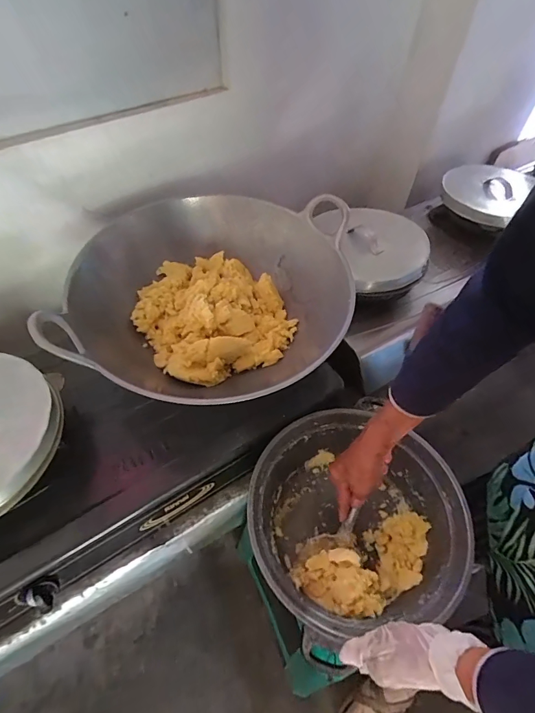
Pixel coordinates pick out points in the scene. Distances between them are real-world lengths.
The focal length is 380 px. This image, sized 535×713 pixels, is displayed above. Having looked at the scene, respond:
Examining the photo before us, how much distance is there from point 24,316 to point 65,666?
2.532 feet

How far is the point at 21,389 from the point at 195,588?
0.69 meters

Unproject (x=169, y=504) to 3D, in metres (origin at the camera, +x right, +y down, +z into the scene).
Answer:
(-0.153, 0.232, 0.599)

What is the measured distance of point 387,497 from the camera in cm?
66.4

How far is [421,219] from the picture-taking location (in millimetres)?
1004

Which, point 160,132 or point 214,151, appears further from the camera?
point 214,151

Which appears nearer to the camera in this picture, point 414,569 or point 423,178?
point 414,569

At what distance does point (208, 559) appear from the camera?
1.01 metres

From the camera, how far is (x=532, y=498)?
1.730 feet

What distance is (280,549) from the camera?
61.1 cm

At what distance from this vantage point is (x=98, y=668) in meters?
0.85

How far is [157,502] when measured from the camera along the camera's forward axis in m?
0.58

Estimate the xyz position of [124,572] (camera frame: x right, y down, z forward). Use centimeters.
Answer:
(-23.4, 35.2, 62.6)

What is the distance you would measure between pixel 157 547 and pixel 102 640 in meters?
0.46

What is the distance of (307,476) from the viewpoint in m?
0.68

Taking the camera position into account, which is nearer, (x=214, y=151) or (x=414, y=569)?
(x=414, y=569)

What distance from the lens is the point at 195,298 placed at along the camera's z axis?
620mm

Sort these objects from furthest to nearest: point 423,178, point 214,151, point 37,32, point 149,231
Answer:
1. point 423,178
2. point 214,151
3. point 149,231
4. point 37,32

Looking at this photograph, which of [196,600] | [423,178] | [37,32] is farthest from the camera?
[423,178]

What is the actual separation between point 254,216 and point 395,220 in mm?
312

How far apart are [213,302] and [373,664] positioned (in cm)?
52.5

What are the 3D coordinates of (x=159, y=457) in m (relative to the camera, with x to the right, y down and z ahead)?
(-0.171, 0.161, 0.610)

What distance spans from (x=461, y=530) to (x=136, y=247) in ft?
2.27
